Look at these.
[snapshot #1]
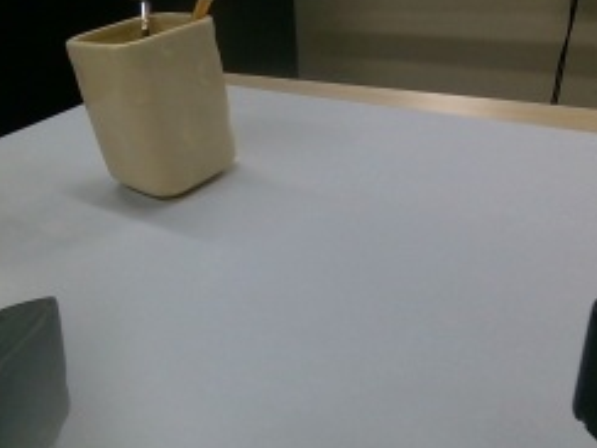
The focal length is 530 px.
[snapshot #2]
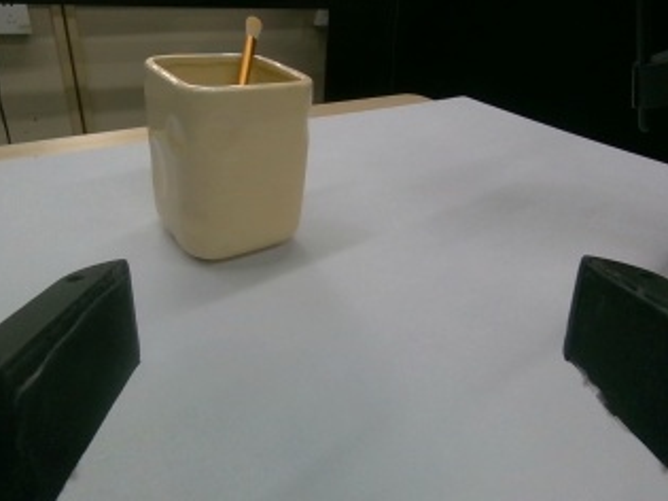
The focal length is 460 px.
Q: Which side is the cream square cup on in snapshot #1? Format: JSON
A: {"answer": "left"}
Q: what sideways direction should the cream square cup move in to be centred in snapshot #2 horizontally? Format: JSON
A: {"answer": "right"}
